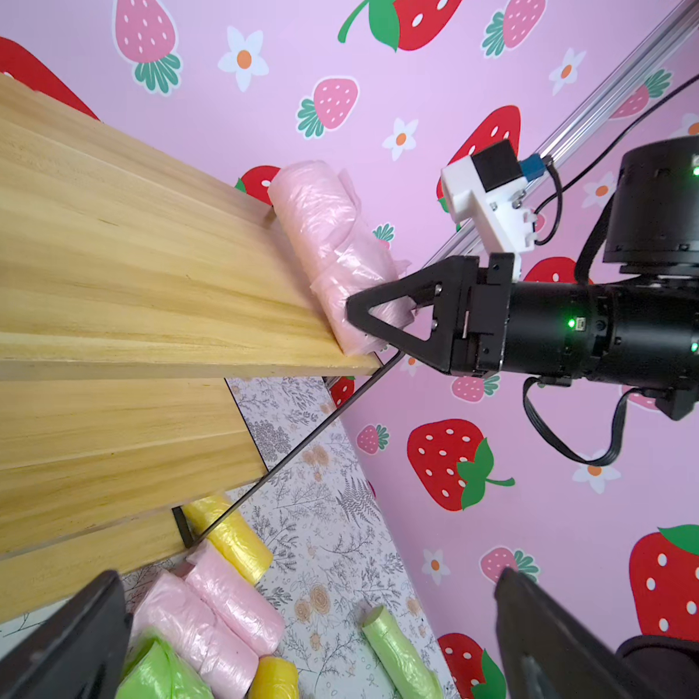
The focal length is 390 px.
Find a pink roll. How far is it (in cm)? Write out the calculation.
Position in the image: (213, 578)
Edges: (189, 554), (277, 644)
Span in the image = sqrt((277 - 189)^2 + (644 - 554)^2) = 126 px
Physical span ≈ 14.2 cm
Distance = focal length * physical span / span in the image = 390 * 14.2 / 126 = 44.0 cm
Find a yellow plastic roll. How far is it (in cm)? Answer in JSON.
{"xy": [233, 537], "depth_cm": 50.1}
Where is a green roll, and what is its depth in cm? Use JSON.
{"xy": [388, 632], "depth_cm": 57.0}
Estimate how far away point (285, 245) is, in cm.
34.7
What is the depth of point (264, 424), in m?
0.727
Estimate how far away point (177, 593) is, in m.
0.423
